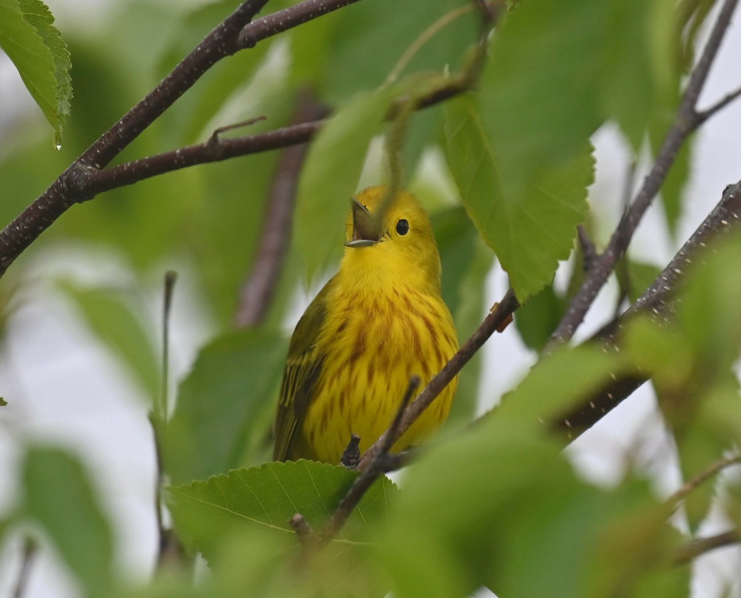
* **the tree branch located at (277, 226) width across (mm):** 11
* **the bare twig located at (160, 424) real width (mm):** 3
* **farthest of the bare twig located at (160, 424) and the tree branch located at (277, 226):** tree branch
